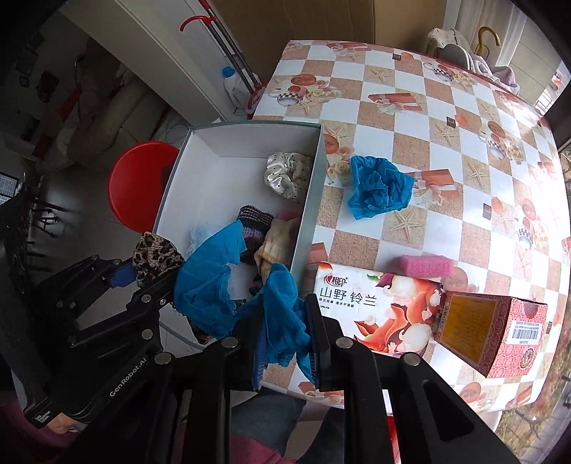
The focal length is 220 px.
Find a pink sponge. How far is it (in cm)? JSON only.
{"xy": [427, 266], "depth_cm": 23.0}
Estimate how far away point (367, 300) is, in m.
0.223
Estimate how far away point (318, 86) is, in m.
0.352
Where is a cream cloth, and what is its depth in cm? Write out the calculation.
Pixel: (278, 243)
Edges: (261, 280), (294, 217)
Apparent span = sqrt((294 - 261)**2 + (280 - 217)**2) = 71 px
Real span ~ 8.4 cm
Distance from the camera = focal length * real span / apparent span = 220 * 8.4 / 71 = 26.0 cm
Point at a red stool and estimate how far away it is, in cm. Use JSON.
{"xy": [143, 181], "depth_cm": 60.1}
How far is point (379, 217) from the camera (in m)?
0.296
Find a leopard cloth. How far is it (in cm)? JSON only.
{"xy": [157, 256], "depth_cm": 13.4}
